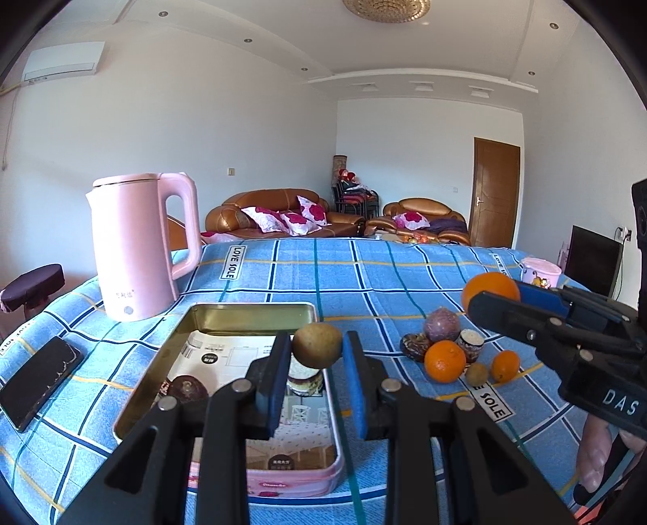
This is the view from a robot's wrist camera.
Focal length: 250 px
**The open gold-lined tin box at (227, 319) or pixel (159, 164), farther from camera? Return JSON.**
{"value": "pixel (159, 164)"}

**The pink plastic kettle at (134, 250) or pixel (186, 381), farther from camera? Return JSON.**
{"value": "pink plastic kettle at (134, 250)"}

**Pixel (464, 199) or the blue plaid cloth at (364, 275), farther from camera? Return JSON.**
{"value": "pixel (464, 199)"}

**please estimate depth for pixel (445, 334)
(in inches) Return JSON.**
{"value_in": 10.0}

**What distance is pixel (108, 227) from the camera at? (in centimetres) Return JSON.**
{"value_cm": 25.1}

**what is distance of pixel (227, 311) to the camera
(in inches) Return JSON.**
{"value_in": 11.0}

